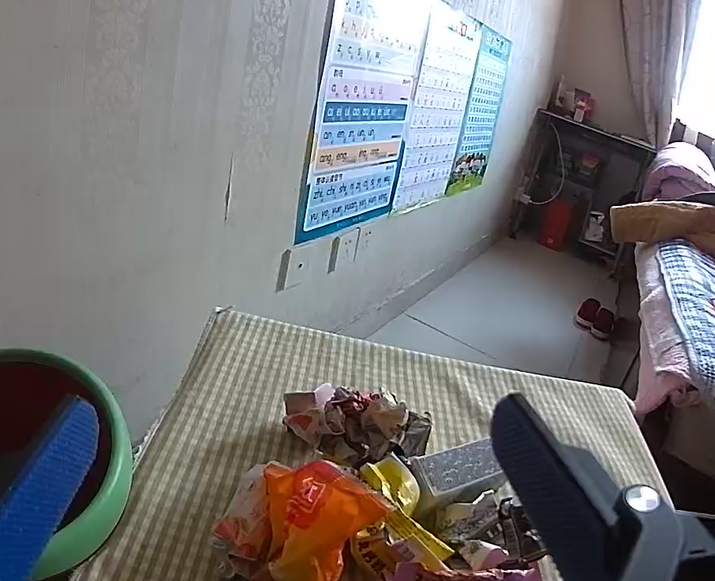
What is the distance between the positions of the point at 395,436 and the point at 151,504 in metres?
0.201

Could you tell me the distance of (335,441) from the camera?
15.05 inches

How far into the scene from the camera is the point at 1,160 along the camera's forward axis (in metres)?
0.403

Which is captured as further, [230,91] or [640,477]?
[230,91]

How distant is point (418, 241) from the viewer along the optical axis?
152.6 cm

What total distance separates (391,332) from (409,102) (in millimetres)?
705

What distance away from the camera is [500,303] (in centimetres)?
186.7

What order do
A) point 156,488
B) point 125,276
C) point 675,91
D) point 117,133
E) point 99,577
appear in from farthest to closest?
point 675,91
point 125,276
point 117,133
point 156,488
point 99,577

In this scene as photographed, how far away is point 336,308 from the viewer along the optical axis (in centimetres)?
123.0

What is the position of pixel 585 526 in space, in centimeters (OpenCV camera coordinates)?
(4.2, 4.2, 7.3)

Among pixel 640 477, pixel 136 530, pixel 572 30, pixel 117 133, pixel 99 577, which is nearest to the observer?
pixel 99 577

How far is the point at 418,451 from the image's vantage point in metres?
0.426

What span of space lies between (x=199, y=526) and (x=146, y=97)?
0.495 m

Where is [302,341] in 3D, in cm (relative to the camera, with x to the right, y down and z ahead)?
(-6.4, 6.0, 57.1)

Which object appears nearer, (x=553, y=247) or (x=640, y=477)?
(x=640, y=477)

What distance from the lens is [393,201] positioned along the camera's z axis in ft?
4.120

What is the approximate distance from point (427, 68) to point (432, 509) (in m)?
1.069

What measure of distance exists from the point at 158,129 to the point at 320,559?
54.1 centimetres

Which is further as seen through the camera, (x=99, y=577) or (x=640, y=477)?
(x=640, y=477)

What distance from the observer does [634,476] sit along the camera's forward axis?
45.6 centimetres

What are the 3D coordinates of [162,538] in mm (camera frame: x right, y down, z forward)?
(-136, 185, 302)

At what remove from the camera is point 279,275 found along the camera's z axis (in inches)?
37.68

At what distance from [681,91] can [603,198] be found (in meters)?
0.838
